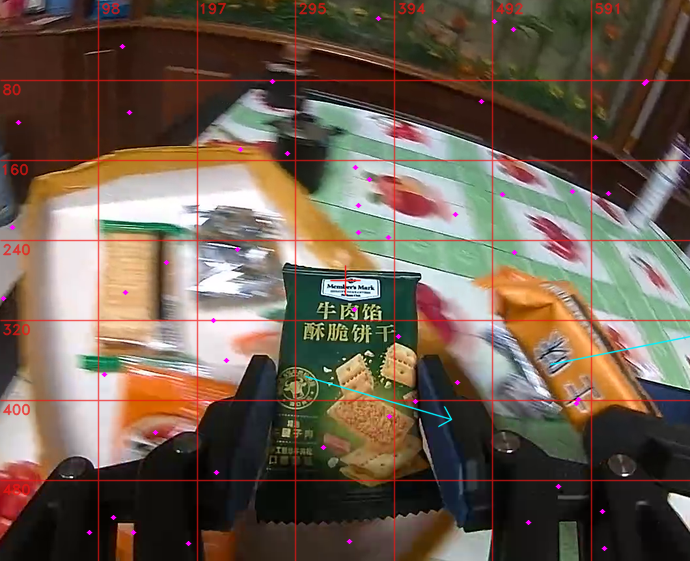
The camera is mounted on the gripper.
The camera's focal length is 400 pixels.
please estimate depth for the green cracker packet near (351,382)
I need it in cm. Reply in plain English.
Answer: From where the picture was taken, the green cracker packet near (351,382) is about 12.4 cm away.
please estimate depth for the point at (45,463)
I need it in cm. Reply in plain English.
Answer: From the viewpoint of this photo, the point at (45,463) is 10.8 cm away.
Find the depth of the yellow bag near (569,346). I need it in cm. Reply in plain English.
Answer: The camera is separated from the yellow bag near (569,346) by 10.3 cm.
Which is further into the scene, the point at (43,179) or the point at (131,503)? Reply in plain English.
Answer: Of the point at (43,179) and the point at (131,503), the camera is farther from the point at (43,179).
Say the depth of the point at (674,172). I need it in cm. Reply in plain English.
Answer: The camera's distance to the point at (674,172) comes out to 52.3 cm.
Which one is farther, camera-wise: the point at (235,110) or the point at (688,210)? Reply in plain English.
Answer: Of the point at (235,110) and the point at (688,210), the one farther from the camera is the point at (688,210).
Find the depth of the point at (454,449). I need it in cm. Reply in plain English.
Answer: The camera is separated from the point at (454,449) by 8.2 cm.
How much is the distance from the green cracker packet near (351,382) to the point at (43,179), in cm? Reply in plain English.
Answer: Measured point to point, the green cracker packet near (351,382) and the point at (43,179) are 25.0 cm apart.
